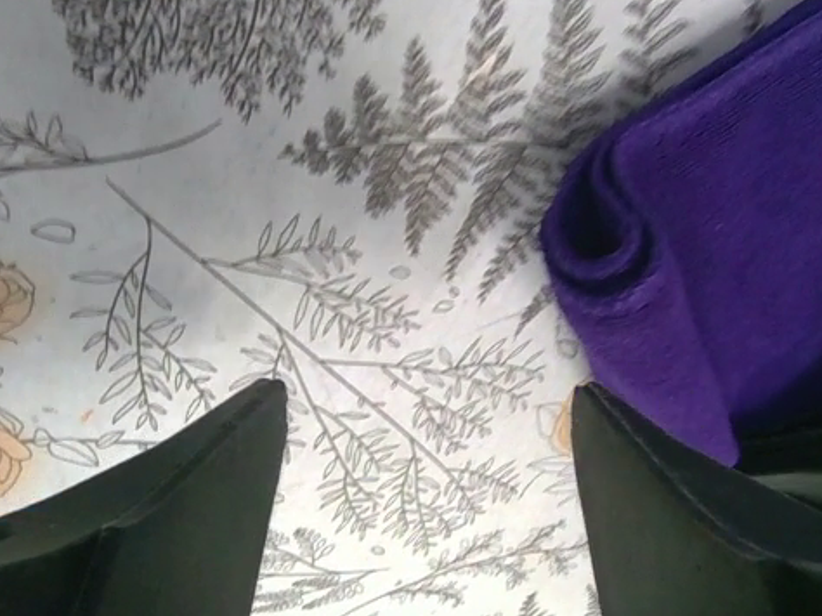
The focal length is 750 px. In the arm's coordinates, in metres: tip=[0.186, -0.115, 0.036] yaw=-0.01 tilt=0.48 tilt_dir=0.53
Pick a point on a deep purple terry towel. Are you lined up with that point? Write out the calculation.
Deep purple terry towel: at (796, 221)
Spot straight below the gripper: (371, 304)
Offset right in the image ≈ 0.116 m
Offset up in the image ≈ 0.003 m
Image right, in the arm's axes = (cos(yaw), sin(yaw)) = (cos(-0.01), sin(-0.01)) = (1.000, -0.010)
Image up, in the arm's axes = (-sin(yaw), cos(yaw)) = (0.010, 1.000)
Move = offset right × image right + offset up × image up = 0.116 × (1.000, -0.010) + 0.003 × (0.010, 1.000) = (0.116, 0.002) m
Goal = tip + move = (0.186, -0.115) + (0.116, 0.002) = (0.302, -0.113) m
Length of the move = √(0.116² + 0.002²) = 0.116 m
Lined up (within 0.02 m)? 0.116 ≥ 0.02, so no
